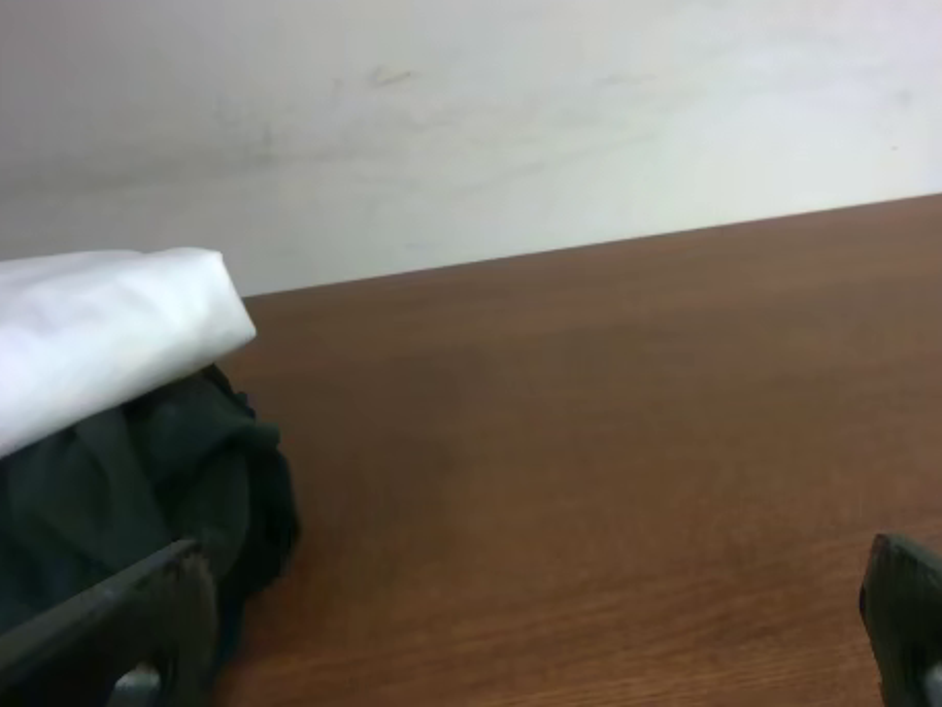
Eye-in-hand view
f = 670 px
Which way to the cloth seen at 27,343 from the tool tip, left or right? Left.
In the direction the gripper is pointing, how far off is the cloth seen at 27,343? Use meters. 0.122 m.
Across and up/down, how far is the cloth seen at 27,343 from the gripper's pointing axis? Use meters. Left: 0.168 m, then down: 0.024 m.
